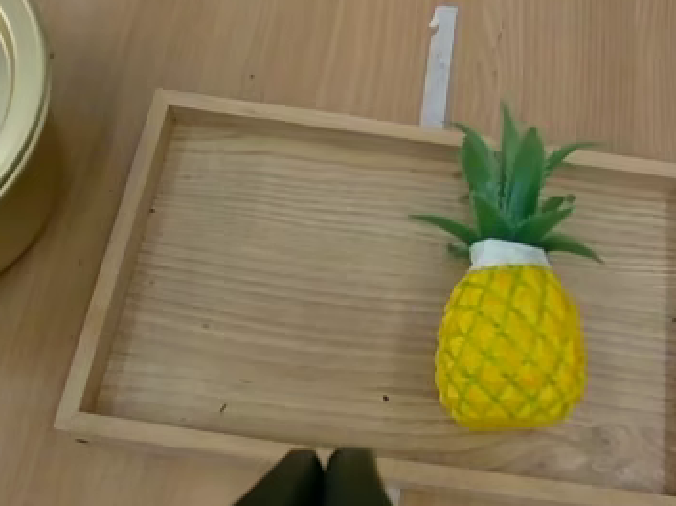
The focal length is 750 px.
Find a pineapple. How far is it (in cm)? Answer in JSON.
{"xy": [512, 361], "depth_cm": 26.3}
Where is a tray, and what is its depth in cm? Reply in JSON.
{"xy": [269, 294], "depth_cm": 32.7}
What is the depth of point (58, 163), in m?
0.341
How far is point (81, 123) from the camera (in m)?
0.362
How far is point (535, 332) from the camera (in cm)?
26.7
